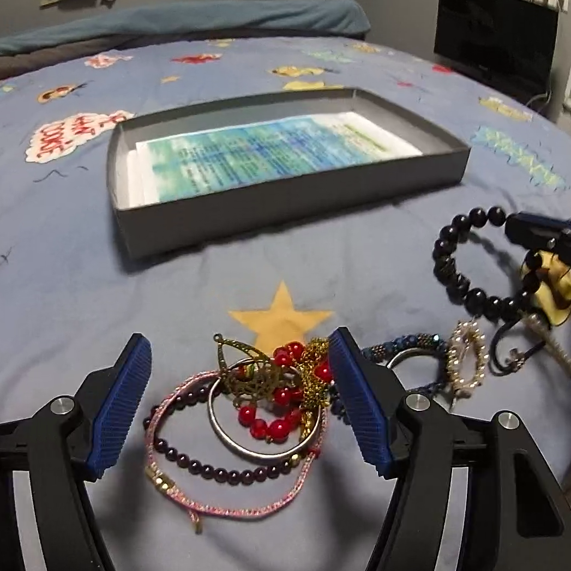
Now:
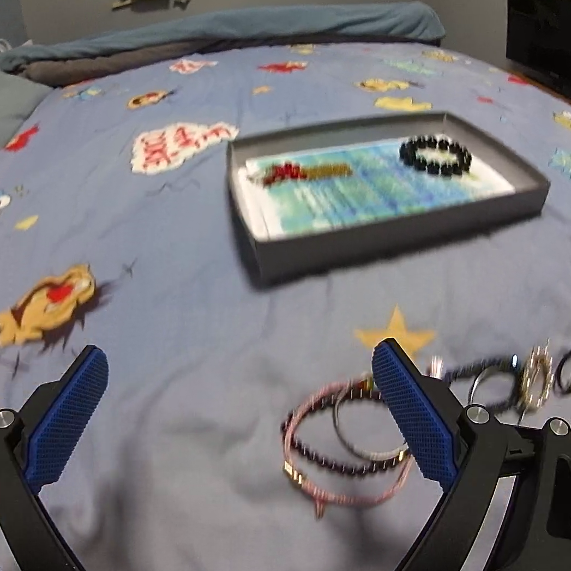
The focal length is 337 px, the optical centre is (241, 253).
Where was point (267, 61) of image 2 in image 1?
[182, 54]
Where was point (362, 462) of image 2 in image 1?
[247, 465]
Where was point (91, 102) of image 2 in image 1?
[5, 99]
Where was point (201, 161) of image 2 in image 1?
[93, 146]
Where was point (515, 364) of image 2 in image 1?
[437, 342]
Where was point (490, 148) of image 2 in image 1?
[402, 119]
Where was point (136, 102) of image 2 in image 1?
[46, 96]
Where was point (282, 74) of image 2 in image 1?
[194, 65]
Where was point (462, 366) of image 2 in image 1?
[373, 348]
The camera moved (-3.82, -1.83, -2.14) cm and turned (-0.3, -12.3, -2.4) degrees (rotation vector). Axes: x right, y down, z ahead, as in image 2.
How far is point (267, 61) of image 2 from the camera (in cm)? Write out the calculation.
Match in image 1: (182, 54)
Lens distortion: too large to triangulate
Depth by eye ~ 82.3 cm
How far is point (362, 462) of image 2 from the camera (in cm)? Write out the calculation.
Match in image 1: (247, 465)
Lens distortion: too large to triangulate
Depth by eye ~ 14.1 cm
